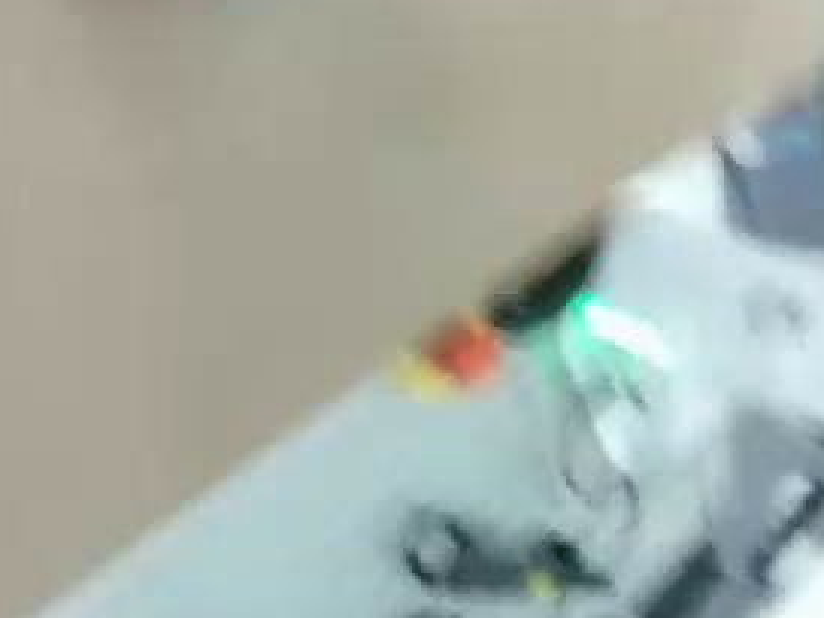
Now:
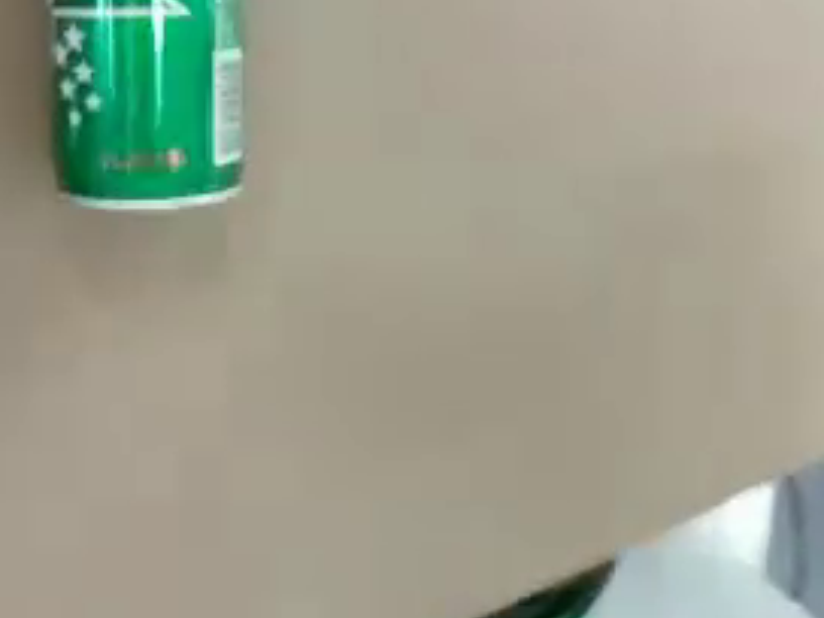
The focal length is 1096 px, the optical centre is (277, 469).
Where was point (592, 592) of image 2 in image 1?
[592, 264]
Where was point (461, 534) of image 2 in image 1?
[499, 201]
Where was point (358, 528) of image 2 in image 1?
[426, 205]
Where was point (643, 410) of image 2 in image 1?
[608, 86]
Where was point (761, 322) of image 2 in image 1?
[679, 7]
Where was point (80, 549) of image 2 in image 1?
[237, 250]
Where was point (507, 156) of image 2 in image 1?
out of view
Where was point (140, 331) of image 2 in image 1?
[252, 73]
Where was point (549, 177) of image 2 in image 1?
out of view
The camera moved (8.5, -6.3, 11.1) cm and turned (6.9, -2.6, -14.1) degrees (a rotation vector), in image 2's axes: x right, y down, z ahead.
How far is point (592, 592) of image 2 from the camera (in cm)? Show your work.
Same point in image 1: (592, 264)
Lens distortion: too large to triangulate
Estimated depth ≈ 64.5 cm
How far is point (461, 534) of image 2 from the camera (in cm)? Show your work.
Same point in image 1: (499, 201)
Lens distortion: too large to triangulate
Estimated depth ≈ 43.1 cm
